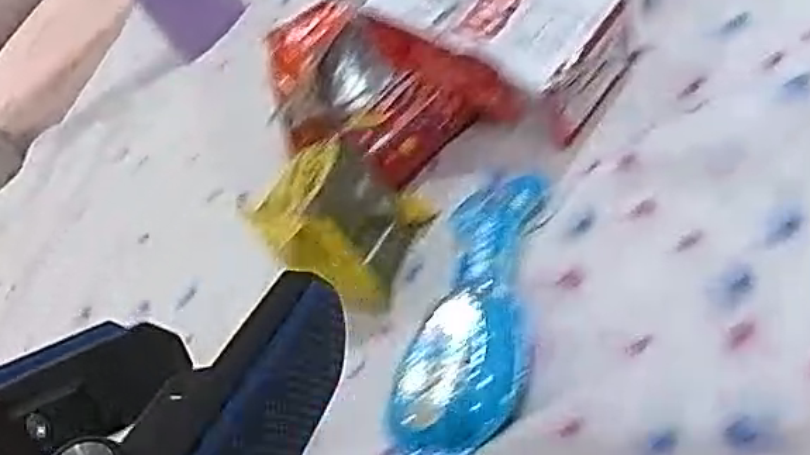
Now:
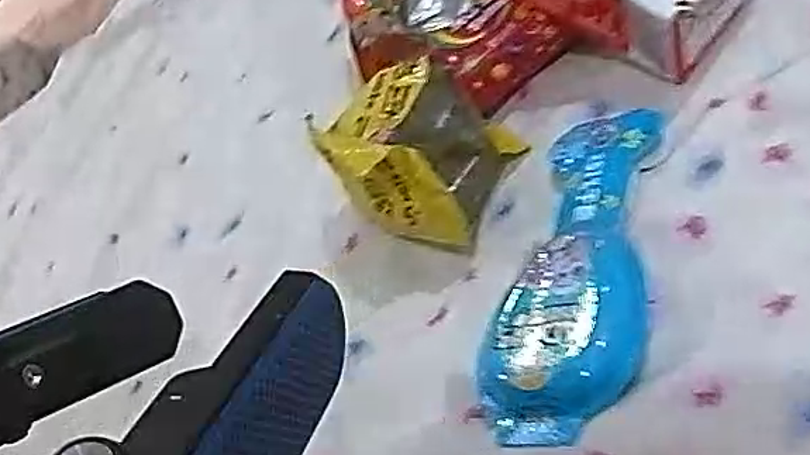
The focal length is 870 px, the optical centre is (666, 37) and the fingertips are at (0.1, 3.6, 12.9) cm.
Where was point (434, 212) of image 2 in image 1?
[350, 277]
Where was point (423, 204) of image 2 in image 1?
[340, 272]
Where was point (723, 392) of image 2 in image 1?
[585, 425]
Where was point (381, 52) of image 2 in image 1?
[308, 133]
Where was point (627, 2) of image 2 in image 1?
[508, 78]
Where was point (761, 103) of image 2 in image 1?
[630, 163]
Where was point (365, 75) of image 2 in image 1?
[292, 155]
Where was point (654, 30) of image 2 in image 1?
[534, 102]
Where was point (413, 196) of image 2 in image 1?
[332, 264]
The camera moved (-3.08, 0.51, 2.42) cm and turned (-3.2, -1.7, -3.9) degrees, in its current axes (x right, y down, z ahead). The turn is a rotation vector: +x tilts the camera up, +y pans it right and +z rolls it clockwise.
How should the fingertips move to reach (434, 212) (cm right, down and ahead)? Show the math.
Match in image 1: (350, 277)
Lens distortion: too large to triangulate
Estimated depth ~ 23.5 cm
Right of the camera ~ -6.5 cm
Down from the camera ~ 4.9 cm
From the fingertips = (right, down, depth) - fingertips = (-6.5, 4.9, 23.5) - (0.1, 3.6, 12.9) = (-6.6, 1.3, 10.6) cm
Would closing now pinch that exact spot? no
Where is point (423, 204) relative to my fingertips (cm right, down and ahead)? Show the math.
Match in image 1: (340, 272)
Lens distortion: too large to triangulate
Estimated depth ~ 23.6 cm
Right of the camera ~ -6.9 cm
Down from the camera ~ 4.7 cm
From the fingertips = (right, down, depth) - fingertips = (-6.9, 4.7, 23.6) - (0.1, 3.6, 12.9) = (-7.0, 1.1, 10.7) cm
Would closing now pinch that exact spot? no
